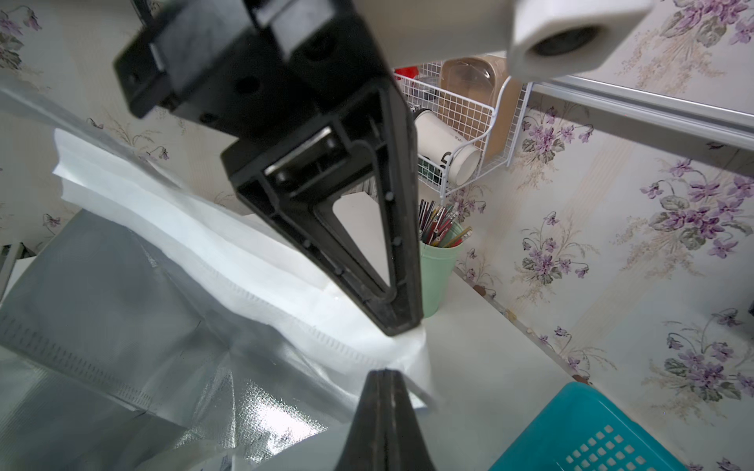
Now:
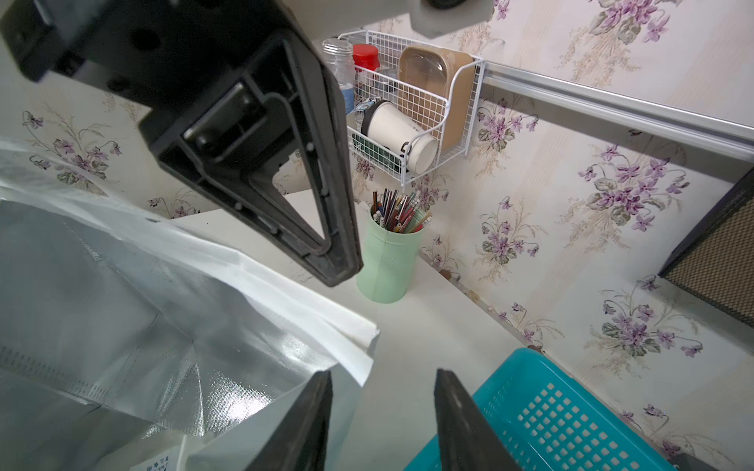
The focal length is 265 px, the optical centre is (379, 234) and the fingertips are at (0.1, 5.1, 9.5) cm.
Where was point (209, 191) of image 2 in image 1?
[279, 225]
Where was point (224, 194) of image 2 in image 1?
[294, 230]
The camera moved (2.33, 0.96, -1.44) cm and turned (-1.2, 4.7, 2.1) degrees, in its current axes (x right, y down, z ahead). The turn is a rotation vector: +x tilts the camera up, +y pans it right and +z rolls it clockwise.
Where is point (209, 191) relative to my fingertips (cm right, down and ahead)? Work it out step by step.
Match in image 1: (279, 225)
Lens distortion: small
Without the rotation = (279, 225) rotated by (1.2, -4.7, -2.1) degrees = (253, 223)
Parallax in x = 253 - 209 = 44 px
Pixels from centre = 253 - 379 = -126 px
Depth = (focal length * move right - pixels from centre * move ahead) / parallax = (265 * 2.33 - (-126) * (-1.44)) / 44 = (617.45 - 181.44) / 44 = 436.01 / 44 = 9.9 cm
Right of the camera = (x - centre x) * depth / focal length = (209 - 379) * 9.9 / 265 = -6.4 cm
Down from the camera = (y - centre y) * depth / focal length = (191 - 234) * 9.9 / 265 = -1.6 cm
From the fingertips = (right, down, depth) - fingertips = (-6.4, -1.6, 9.9) - (0.1, 5.1, 9.5) = (-6.5, -6.7, 0.4) cm
Would the fingertips close on that exact spot? no
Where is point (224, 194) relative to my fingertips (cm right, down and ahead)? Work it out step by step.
Match in image 1: (294, 230)
Lens distortion: small
Without the rotation = (294, 230) rotated by (1.2, -4.7, -2.1) degrees = (269, 228)
Parallax in x = 269 - 224 = 45 px
Pixels from centre = 269 - 379 = -110 px
Depth = (focal length * move right - pixels from centre * move ahead) / parallax = (265 * 2.33 - (-110) * (-1.44)) / 45 = (617.45 - 158.4) / 45 = 459.05 / 45 = 10.2 cm
Right of the camera = (x - centre x) * depth / focal length = (224 - 379) * 10.2 / 265 = -6.0 cm
Down from the camera = (y - centre y) * depth / focal length = (194 - 234) * 10.2 / 265 = -1.5 cm
From the fingertips = (right, down, depth) - fingertips = (-6.0, -1.5, 10.2) - (0.1, 5.1, 9.5) = (-6.1, -6.6, 0.7) cm
Would the fingertips close on that exact spot? no
